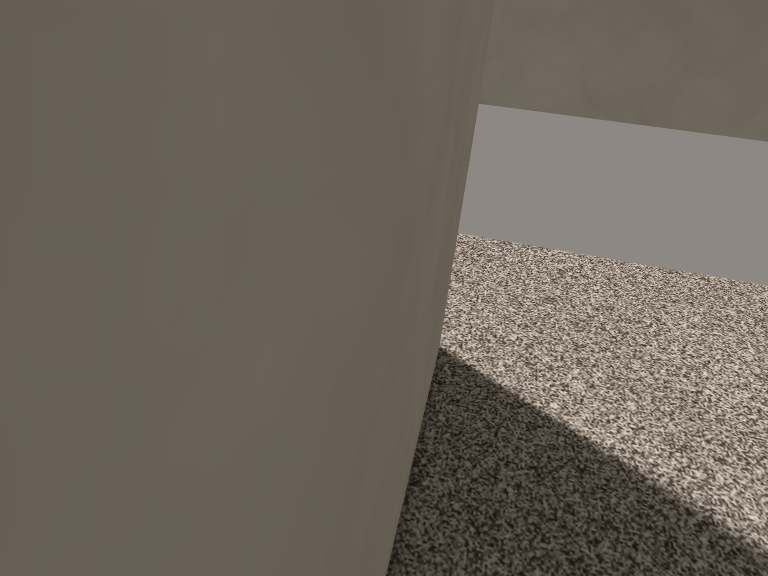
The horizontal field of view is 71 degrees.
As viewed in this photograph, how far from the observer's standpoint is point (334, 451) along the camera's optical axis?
330 mm

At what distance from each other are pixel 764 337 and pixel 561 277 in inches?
28.92

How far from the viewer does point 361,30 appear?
8.62 inches

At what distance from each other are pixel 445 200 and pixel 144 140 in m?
0.770

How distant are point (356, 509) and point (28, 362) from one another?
1.458ft

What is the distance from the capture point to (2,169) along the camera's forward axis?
7.0cm

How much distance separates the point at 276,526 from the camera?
23.2cm

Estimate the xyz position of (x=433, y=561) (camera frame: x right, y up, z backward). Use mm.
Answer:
(111, -611, -1206)

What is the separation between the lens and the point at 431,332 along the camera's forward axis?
1160mm

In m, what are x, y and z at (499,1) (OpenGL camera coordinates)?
(0.802, 1.988, -3.744)

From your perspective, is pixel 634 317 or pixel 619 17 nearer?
pixel 634 317

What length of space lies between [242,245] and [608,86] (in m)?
4.328

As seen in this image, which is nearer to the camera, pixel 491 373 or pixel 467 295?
pixel 491 373

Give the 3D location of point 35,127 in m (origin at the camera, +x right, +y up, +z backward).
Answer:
(-0.048, 0.022, -0.074)

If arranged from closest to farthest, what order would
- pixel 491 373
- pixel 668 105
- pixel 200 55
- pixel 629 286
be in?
pixel 200 55, pixel 491 373, pixel 629 286, pixel 668 105

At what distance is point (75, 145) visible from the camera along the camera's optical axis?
0.082 meters

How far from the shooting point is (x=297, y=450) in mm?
243

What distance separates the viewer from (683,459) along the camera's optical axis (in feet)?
4.865

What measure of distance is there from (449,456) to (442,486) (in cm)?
9.6

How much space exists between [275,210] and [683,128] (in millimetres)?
4498

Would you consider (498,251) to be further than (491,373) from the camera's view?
Yes

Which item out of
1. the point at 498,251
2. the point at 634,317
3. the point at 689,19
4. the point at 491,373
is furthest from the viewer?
the point at 689,19

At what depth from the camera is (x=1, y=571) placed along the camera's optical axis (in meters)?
0.083
